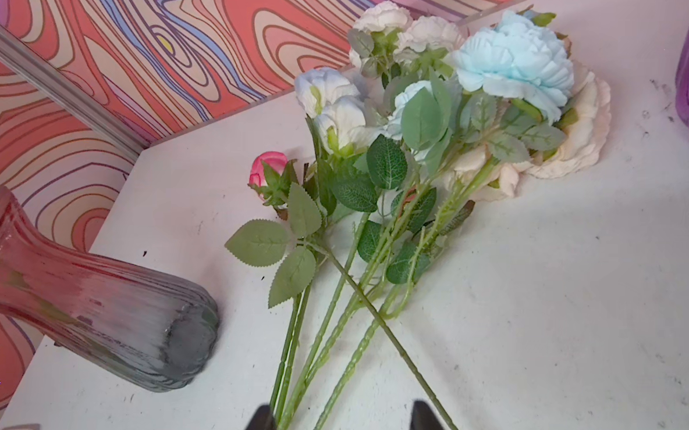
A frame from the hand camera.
Comparing the spot at pixel <235, 315> and the spot at pixel <465, 389>, the smaller distance from the camera belongs to the spot at pixel <465, 389>.
A straight line from the spot at pixel <306, 317> to the spot at pixel <35, 111> would be 68cm long.
The camera depth at the spot at pixel <306, 317> is 36cm.
Comparing the spot at pixel <35, 111> and the spot at pixel <273, 64>, the smaller distance from the camera belongs to the spot at pixel <273, 64>.
From the spot at pixel <273, 64> to the spot at pixel <235, 315> it is 37cm.
Between the spot at pixel <222, 34> and the spot at pixel <486, 312>, the one that comes first in depth is the spot at pixel <486, 312>.
The distance separating the spot at pixel <486, 312> and the spot at pixel <465, 389> is roughly 5cm.
